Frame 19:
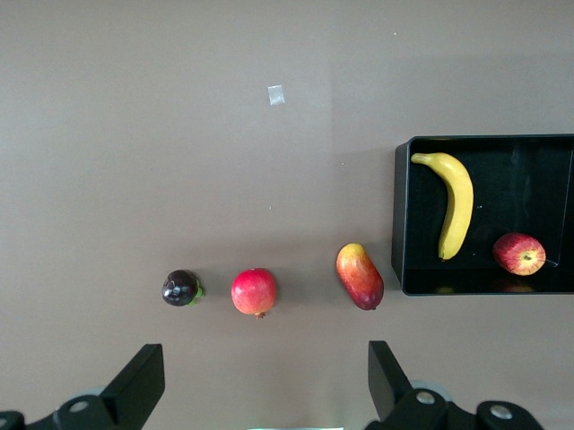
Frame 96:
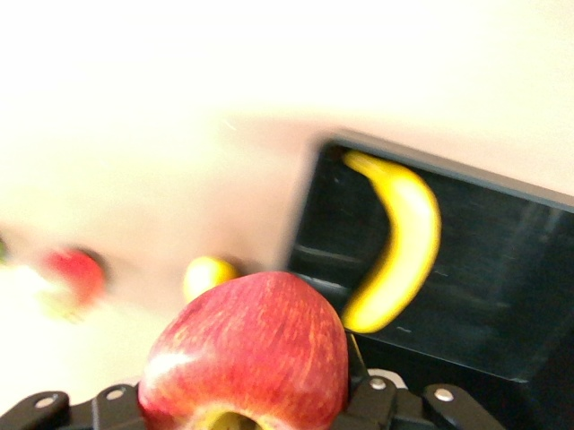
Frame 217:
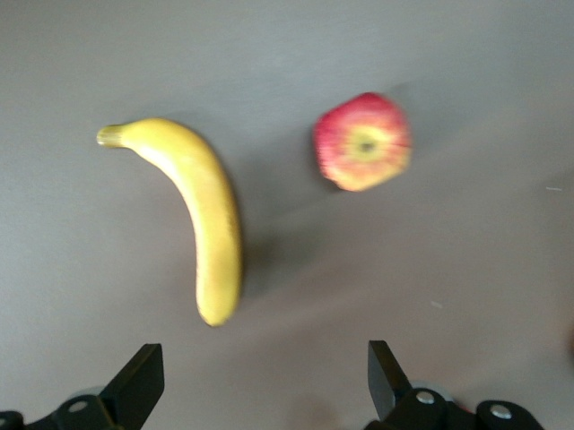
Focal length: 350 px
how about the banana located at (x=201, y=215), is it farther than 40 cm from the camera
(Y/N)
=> N
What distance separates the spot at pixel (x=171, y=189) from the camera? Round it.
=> 30 cm
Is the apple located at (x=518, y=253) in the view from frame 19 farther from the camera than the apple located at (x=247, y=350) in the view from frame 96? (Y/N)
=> Y
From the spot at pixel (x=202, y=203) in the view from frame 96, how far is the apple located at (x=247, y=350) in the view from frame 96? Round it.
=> 29 cm
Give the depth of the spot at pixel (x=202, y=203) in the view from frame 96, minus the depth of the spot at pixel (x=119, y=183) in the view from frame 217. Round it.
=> 7 cm
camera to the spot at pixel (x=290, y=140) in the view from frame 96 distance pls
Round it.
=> 33 cm
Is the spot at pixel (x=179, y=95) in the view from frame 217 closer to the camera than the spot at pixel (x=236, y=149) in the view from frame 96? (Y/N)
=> Y
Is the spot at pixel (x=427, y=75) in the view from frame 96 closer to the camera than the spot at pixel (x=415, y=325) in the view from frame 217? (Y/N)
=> Y
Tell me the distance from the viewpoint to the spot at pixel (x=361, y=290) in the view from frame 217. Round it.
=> 33 cm
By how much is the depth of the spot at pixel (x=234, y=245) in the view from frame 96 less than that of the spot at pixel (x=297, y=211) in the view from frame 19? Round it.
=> 23 cm
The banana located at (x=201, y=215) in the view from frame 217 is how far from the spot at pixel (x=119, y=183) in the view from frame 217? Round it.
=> 8 cm
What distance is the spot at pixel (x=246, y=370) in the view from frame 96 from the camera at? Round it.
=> 9 cm
